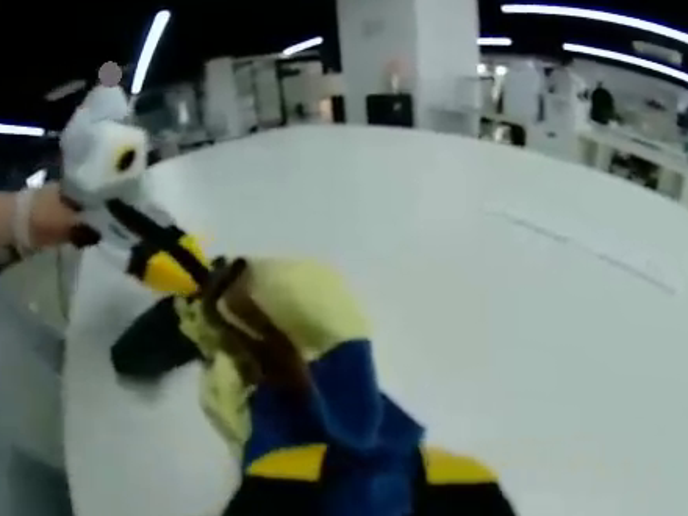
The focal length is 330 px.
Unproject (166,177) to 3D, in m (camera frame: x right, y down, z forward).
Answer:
(-0.630, -0.299, 1.022)

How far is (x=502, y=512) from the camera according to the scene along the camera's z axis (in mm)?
56

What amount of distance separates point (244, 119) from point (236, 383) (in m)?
5.94

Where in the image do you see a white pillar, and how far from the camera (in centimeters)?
[396, 39], 235.7 centimeters

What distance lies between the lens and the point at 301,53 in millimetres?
5026

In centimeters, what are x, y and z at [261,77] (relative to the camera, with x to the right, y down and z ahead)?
(-149.9, -326.8, 513.3)

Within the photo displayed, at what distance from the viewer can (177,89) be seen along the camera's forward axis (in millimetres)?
4587

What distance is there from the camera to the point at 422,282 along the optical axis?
30.9 centimetres

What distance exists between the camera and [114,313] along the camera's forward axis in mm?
316

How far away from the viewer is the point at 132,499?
5.14 inches

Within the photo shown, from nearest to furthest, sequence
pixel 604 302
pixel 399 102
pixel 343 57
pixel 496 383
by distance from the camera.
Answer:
1. pixel 496 383
2. pixel 604 302
3. pixel 399 102
4. pixel 343 57

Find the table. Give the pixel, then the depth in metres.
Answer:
(632, 360), 0.182 metres

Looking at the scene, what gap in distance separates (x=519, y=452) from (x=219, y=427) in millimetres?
191

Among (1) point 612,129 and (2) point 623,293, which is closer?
(2) point 623,293

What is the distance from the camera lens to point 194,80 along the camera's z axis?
4.67 metres

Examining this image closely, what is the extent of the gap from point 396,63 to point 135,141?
281.0cm

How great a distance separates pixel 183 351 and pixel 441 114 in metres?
2.98

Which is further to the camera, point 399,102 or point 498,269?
point 399,102

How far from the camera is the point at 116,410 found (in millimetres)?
195
